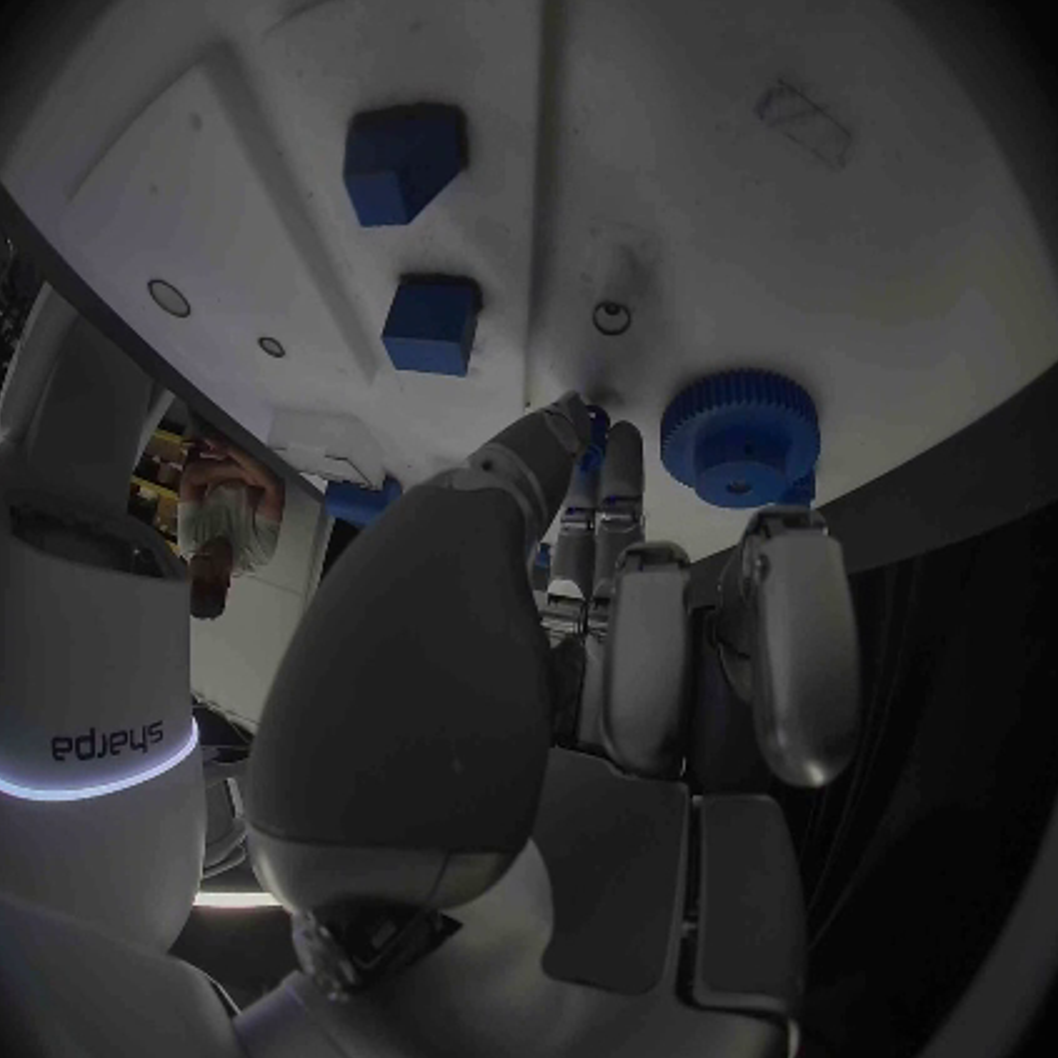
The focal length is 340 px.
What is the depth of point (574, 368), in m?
0.117
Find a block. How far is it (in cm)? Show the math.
Pixel: (431, 321)
Edge pixels: (425, 370), (436, 278)
Size in the image = √((436 - 425)² + (370 - 278)²) = 93 px
True size ≈ 2.1 cm
Depth = focal length · true size / size in the image = 340 · 2.1 / 93 = 7.7 cm
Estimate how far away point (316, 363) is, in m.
0.122
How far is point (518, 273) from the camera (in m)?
0.077
